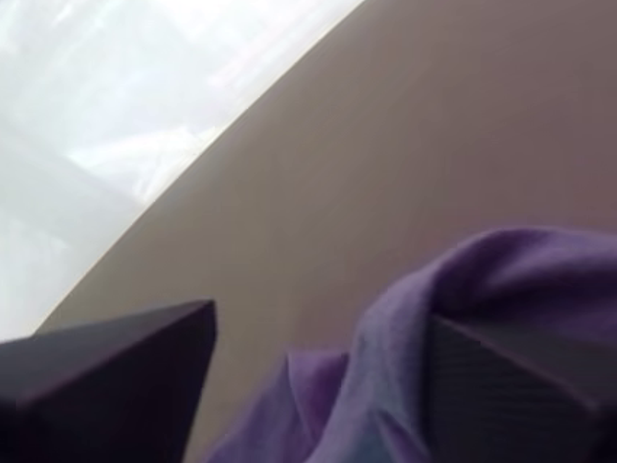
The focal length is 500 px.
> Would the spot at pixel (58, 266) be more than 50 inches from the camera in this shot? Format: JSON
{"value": false}
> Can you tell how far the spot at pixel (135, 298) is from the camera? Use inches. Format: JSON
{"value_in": 11.6}
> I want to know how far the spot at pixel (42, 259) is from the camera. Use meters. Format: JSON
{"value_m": 0.597}
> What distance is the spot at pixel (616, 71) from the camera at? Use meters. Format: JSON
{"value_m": 0.192}
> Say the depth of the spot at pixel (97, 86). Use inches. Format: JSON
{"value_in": 19.4}
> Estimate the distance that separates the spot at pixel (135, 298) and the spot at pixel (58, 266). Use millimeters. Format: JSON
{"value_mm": 393}
